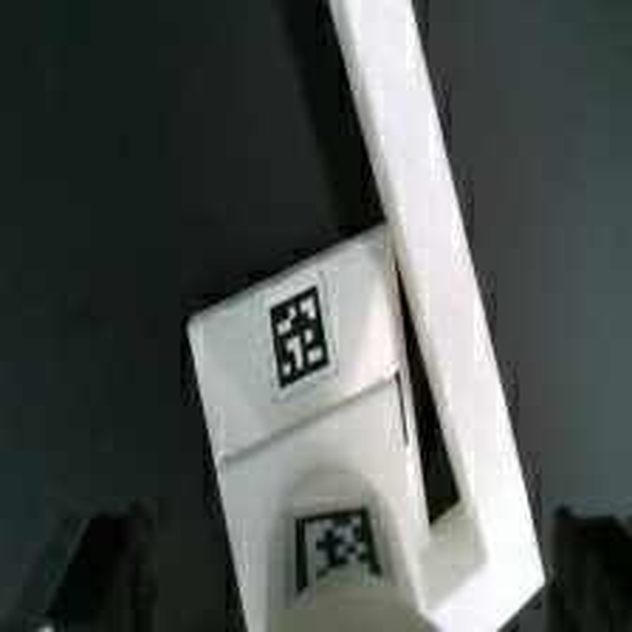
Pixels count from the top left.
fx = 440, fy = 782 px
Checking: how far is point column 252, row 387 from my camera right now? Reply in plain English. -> The range from the camera to point column 252, row 387 is 17 centimeters.
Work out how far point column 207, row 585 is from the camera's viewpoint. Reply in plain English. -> The distance between the lens and point column 207, row 585 is 20 centimeters.
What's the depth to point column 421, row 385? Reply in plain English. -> The depth of point column 421, row 385 is 20 centimeters.
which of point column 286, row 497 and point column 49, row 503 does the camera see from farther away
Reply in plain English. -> Between point column 286, row 497 and point column 49, row 503, the greater distance from the camera belongs to point column 49, row 503.
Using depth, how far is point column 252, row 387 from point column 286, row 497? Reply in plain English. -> The vector from point column 252, row 387 to point column 286, row 497 has a length of 5 centimeters.
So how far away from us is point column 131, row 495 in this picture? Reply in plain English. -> Relative to the camera, point column 131, row 495 sits at a depth of 19 centimeters.
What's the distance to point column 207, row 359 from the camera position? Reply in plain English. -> Along the camera's viewing axis, point column 207, row 359 is 18 centimeters out.
